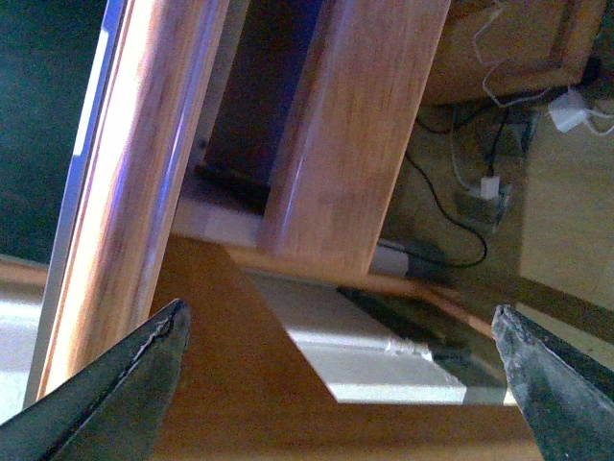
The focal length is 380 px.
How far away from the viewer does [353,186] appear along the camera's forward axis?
14.7 cm

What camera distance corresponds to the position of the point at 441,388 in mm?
661

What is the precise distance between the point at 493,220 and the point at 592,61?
325 millimetres

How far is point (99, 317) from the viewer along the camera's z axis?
115mm

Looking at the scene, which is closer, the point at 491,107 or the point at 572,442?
the point at 572,442

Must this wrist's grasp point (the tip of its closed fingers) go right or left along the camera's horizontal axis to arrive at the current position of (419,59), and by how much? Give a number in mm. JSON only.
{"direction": "right", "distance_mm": 33}

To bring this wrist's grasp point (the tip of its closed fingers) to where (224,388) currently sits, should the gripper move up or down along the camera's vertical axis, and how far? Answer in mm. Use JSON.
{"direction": "down", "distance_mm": 62}

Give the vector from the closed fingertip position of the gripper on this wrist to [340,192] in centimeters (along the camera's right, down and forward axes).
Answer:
(0.4, -3.8, 4.4)

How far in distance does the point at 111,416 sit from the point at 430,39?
0.152 m

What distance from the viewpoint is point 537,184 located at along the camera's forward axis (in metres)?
0.734

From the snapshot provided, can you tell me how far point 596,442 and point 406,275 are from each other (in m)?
0.779

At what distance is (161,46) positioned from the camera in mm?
107

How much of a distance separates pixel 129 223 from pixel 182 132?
0.031 meters

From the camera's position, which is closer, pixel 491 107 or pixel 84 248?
pixel 84 248

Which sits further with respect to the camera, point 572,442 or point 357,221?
point 357,221

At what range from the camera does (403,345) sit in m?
0.793

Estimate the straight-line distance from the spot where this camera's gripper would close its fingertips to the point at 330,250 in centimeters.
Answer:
4.9

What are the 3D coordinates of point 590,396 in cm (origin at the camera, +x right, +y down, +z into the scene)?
(5.3, 3.0, 7.1)

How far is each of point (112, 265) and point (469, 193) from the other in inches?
34.17

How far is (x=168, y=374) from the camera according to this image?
88 millimetres

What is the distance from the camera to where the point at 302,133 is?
13.9 cm

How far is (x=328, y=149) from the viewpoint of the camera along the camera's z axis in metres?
0.142

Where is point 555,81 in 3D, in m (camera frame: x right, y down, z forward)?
(0.462, -0.287, 0.703)

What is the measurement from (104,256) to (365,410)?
0.601 ft

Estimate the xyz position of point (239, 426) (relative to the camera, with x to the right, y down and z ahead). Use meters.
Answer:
(-0.033, 0.093, 0.185)

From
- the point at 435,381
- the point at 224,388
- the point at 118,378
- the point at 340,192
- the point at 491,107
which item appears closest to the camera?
the point at 118,378

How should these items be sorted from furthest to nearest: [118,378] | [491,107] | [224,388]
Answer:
[491,107] > [224,388] > [118,378]
